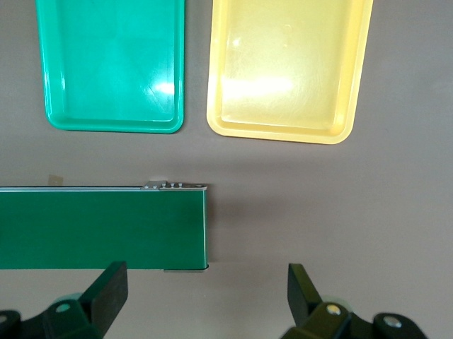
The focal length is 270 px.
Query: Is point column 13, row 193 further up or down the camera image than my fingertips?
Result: In the camera image, point column 13, row 193 appears further up.
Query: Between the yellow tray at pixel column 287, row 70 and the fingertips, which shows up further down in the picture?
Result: In the picture, the fingertips appear further down.
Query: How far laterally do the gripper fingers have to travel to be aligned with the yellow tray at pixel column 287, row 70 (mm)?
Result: For the yellow tray at pixel column 287, row 70: 122 mm to the right.
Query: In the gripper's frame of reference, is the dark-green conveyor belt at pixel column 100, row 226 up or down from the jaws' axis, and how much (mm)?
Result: For the arm to point straight at the dark-green conveyor belt at pixel column 100, row 226, its up/down shift in the gripper's own frame is 77 mm down.
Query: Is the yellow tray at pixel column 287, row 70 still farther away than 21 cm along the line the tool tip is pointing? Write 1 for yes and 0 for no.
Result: 1
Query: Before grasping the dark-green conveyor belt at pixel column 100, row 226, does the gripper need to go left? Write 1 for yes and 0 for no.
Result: 1
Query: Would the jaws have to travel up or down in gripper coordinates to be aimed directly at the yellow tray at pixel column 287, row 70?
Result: For pointing at the yellow tray at pixel column 287, row 70, the required vertical shift in the gripper frame is up.
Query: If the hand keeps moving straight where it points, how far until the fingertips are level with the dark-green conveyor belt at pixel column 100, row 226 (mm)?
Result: 317 mm or so.
